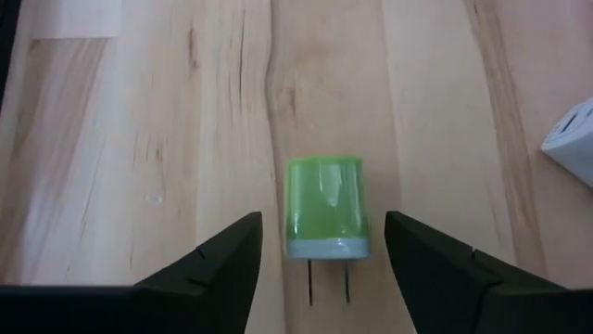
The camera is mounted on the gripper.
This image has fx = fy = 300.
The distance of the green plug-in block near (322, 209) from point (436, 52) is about 97 millimeters.
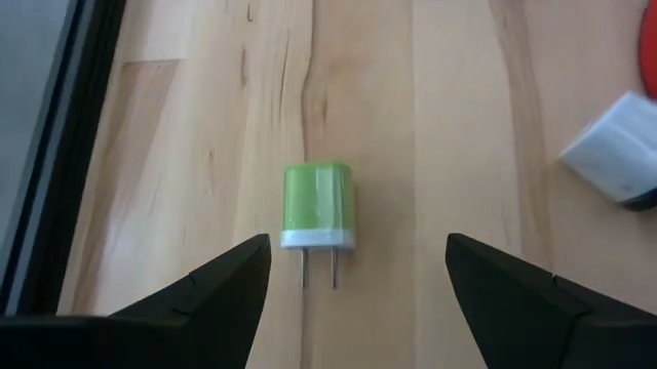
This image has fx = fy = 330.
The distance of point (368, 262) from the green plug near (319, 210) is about 38 millimeters.
